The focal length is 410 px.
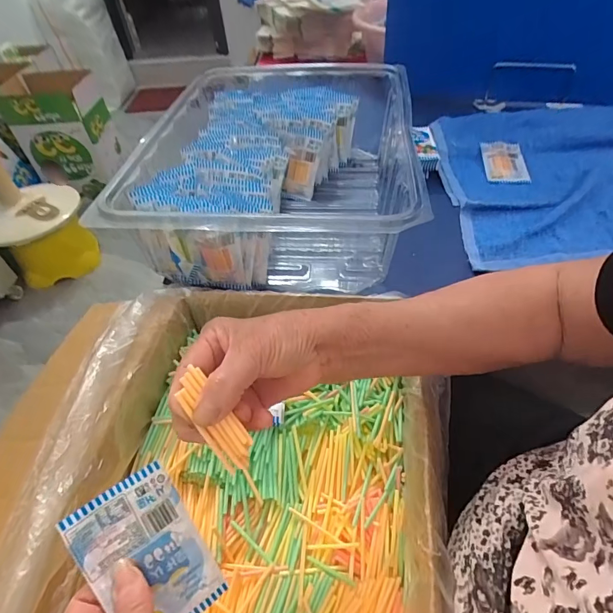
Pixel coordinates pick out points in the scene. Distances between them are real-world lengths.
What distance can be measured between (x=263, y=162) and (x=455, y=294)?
1.201 feet

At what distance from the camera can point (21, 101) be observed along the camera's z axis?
159.6 cm

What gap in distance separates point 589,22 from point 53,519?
947mm

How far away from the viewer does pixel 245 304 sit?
0.468m

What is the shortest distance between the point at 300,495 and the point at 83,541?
196 millimetres

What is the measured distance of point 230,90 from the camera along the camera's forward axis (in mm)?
722

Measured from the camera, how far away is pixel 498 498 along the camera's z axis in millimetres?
302

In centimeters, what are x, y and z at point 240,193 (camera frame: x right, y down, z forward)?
(-8.2, -14.0, 50.7)

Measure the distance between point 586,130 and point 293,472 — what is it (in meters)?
0.756

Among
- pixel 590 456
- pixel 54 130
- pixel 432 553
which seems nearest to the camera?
pixel 590 456

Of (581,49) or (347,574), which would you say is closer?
(347,574)

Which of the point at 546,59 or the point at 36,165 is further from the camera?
the point at 36,165

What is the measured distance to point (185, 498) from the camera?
39.6 cm

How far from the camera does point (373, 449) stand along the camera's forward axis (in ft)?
1.290

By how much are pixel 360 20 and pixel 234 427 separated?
1.125 metres

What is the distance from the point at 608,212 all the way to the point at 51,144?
1.960 meters

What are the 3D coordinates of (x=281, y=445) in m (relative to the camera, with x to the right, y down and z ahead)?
(-0.025, 0.139, 0.411)

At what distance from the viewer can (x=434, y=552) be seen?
281 mm

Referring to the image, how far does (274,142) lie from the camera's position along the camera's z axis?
649 mm

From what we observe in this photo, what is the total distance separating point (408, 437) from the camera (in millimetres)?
356

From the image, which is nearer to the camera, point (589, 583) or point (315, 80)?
point (589, 583)

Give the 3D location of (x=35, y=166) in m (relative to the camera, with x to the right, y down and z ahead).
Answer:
(-1.191, -0.614, 1.805)

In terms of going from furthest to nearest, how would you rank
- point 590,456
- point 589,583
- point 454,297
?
point 454,297
point 590,456
point 589,583
